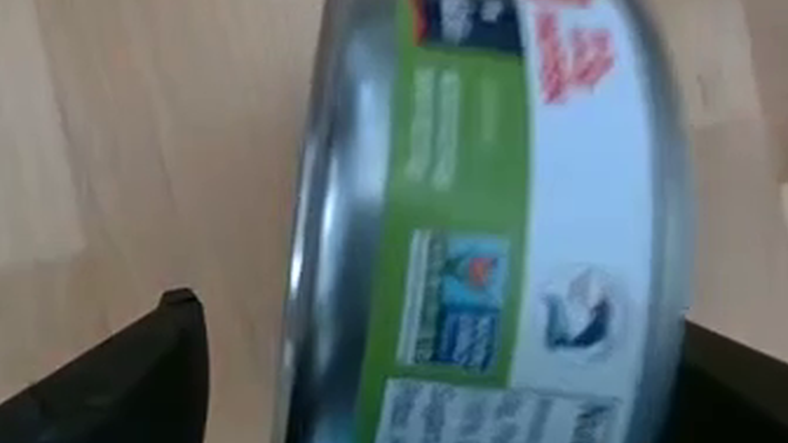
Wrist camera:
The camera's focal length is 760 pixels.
### Give me the range from the camera to the tin at [491, 287]. Reply in plain English.
Around 7 cm.

### In this camera frame, is the tin at [491, 287] above or below where the gripper is pointing, i.e. should it move up or down? Reply in plain English.
Up from the camera's view.

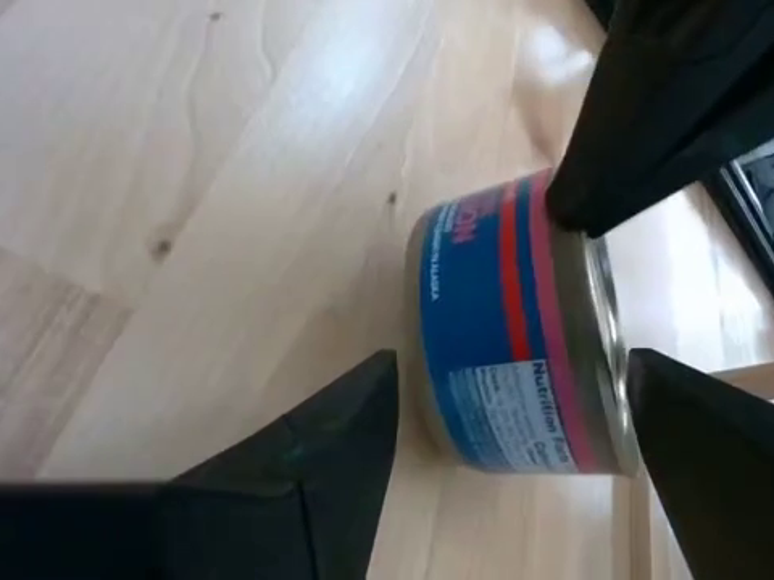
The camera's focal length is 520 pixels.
### Give me the range from the camera to the can at [516, 343]. Reply in plain English.
Around 11 cm.

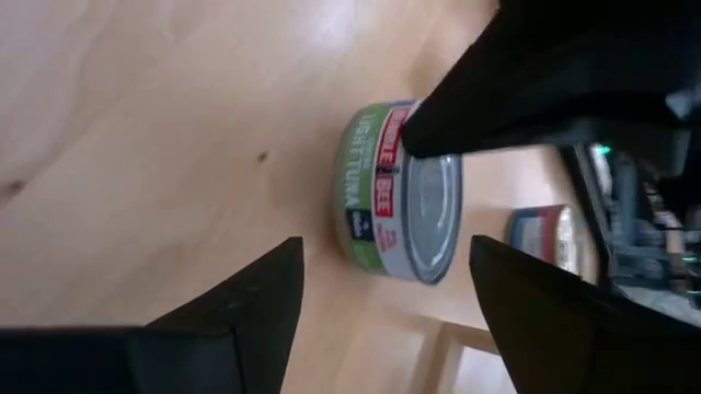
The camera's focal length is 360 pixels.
### Give me the range from the camera to the can at [543, 234]. Reply in plain English.
Around 29 cm.

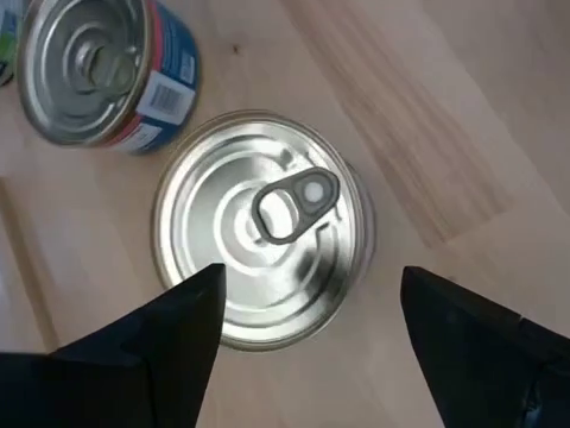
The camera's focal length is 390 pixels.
### Give me the range from the camera to the can at [108, 58]. Reply in plain English.
Around 17 cm.

